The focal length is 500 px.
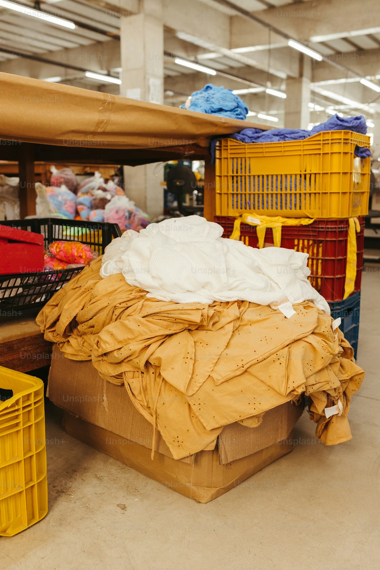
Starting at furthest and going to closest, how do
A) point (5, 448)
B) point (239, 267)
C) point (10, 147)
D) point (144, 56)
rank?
point (144, 56), point (10, 147), point (239, 267), point (5, 448)

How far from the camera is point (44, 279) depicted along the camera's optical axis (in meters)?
2.21

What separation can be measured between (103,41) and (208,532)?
1173cm

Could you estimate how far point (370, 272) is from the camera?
6746mm

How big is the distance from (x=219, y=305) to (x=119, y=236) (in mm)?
959

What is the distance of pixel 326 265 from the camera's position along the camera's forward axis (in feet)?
8.76

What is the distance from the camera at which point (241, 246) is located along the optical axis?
2062 mm

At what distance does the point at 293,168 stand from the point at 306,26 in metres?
8.26

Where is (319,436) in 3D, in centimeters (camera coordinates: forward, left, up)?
(196, -51, -60)

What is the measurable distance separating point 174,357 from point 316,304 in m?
0.70

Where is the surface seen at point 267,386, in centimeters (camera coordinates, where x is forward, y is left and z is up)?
(162, -25, -33)

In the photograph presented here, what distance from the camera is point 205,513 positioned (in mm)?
1697

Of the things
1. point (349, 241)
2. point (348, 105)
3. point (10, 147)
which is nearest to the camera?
point (349, 241)

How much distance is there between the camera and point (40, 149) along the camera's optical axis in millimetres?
3703

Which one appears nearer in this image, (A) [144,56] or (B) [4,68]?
(A) [144,56]

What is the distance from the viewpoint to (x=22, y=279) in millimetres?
2086

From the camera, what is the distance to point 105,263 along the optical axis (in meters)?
2.12

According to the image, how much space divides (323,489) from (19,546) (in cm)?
107

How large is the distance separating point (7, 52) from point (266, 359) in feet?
41.0

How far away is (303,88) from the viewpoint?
494 inches

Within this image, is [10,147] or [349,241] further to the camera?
[10,147]

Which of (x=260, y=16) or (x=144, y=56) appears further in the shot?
(x=260, y=16)

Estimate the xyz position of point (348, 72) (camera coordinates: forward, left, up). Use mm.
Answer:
(13992, -4466, 5995)
